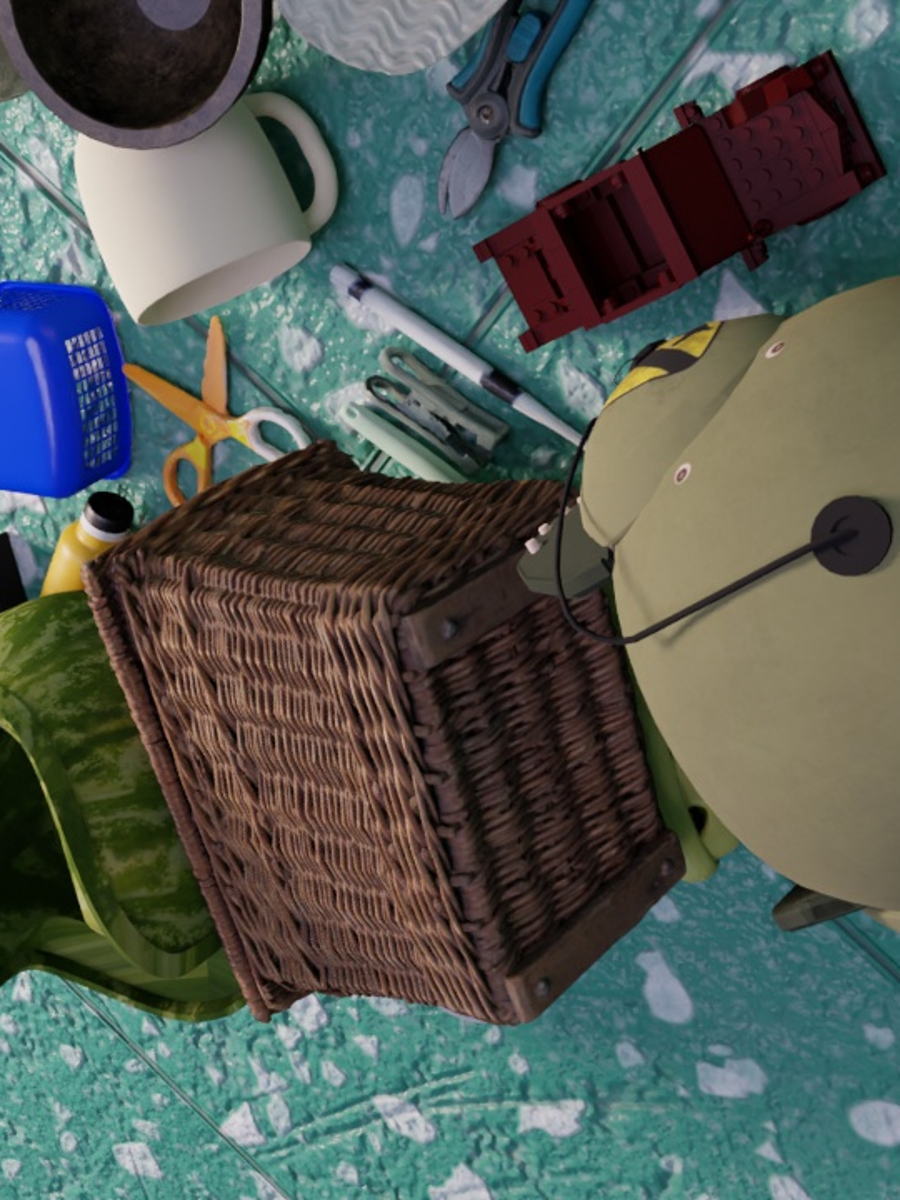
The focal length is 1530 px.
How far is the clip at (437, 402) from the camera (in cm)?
76.0
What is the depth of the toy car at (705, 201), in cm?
64.7
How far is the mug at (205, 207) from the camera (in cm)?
73.2
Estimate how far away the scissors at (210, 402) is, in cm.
83.4
